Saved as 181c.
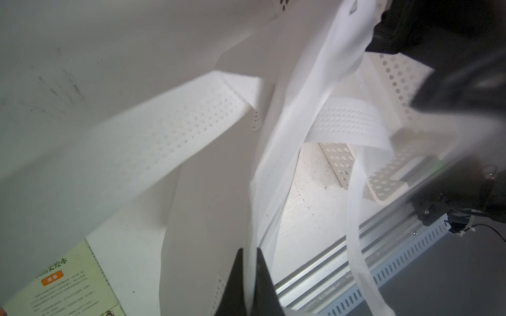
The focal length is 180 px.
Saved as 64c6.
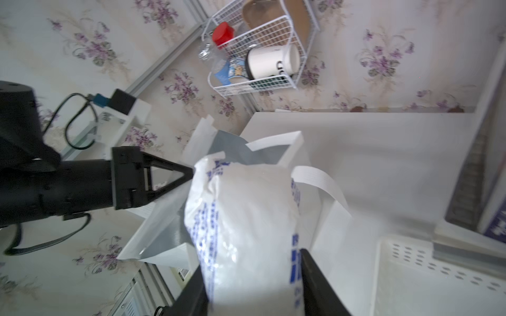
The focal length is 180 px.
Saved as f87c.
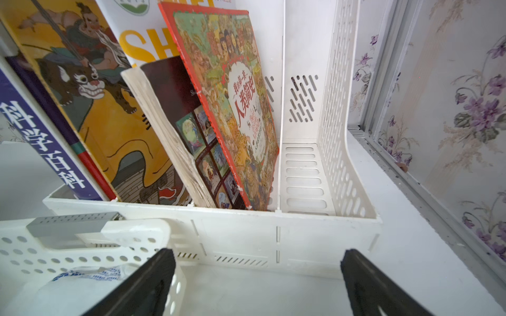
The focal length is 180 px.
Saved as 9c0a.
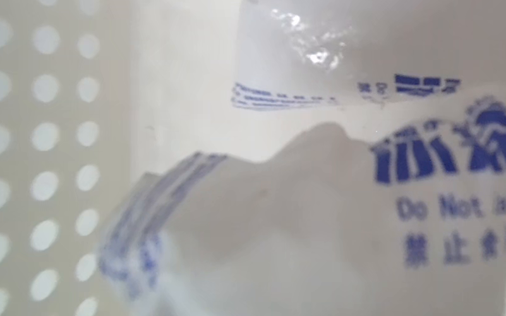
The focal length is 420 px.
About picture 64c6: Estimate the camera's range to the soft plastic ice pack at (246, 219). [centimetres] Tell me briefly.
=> 6.9 centimetres from the camera.
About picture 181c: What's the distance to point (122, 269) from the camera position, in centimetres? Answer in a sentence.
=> It's 29.2 centimetres away.
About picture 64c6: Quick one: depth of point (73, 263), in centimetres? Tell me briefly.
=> Depth: 50.8 centimetres.
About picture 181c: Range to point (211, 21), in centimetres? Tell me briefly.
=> 31.6 centimetres, roughly.
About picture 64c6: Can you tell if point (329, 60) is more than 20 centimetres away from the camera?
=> Yes.
